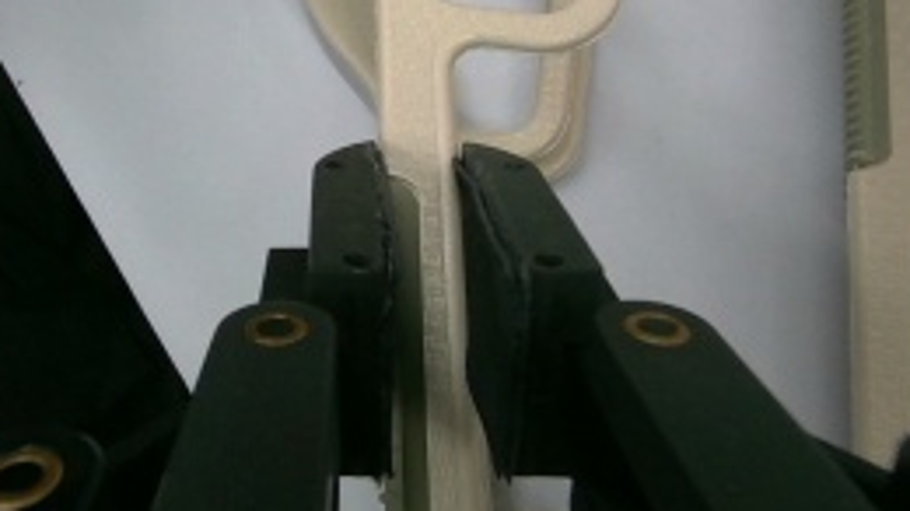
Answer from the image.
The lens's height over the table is 0.149 m.
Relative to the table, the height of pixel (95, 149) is 0.000 m.
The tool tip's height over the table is 0.042 m.
